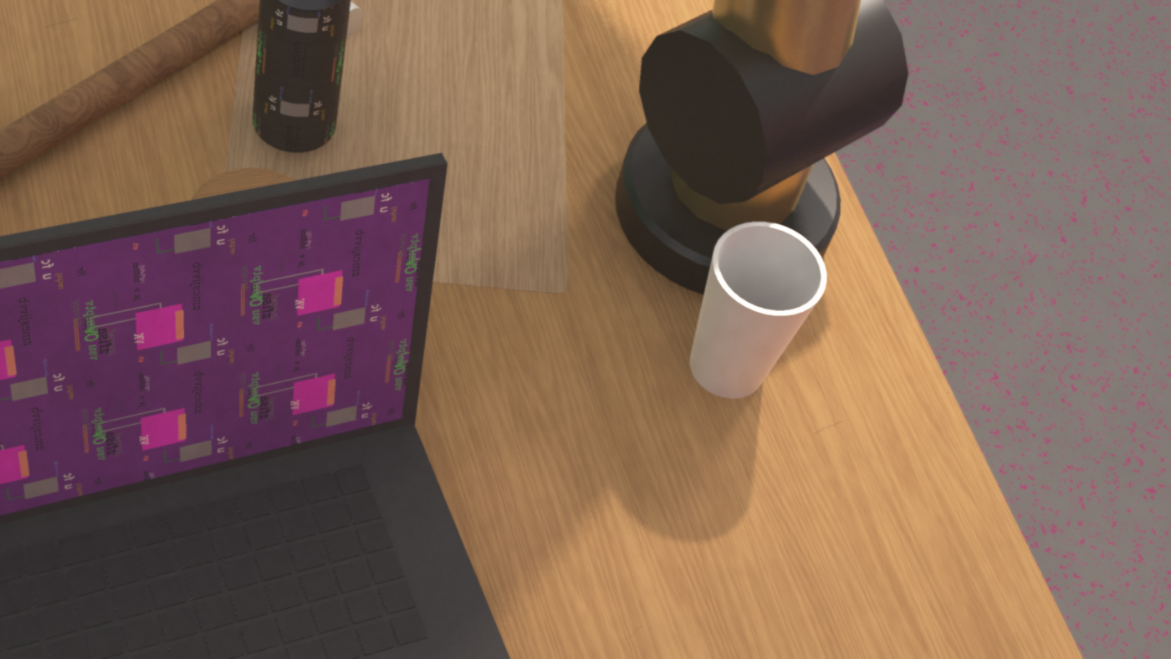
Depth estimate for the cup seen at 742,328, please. 42.2 inches.
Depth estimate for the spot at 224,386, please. 38.5 inches.
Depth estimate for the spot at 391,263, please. 37.7 inches.
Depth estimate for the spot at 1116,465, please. 82.1 inches.
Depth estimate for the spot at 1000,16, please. 97.8 inches.
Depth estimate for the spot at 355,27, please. 49.3 inches.
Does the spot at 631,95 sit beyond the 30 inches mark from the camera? Yes.
